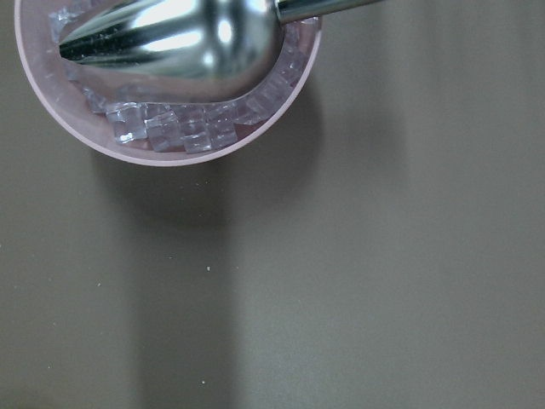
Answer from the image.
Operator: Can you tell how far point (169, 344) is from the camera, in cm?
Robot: 34.7 cm
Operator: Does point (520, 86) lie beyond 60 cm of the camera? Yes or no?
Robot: no
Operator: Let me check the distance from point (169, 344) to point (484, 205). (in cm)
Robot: 29.8 cm
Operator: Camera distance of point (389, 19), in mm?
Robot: 339 mm
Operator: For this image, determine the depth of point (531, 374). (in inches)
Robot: 13.1 in
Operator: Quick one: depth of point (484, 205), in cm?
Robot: 33.5 cm
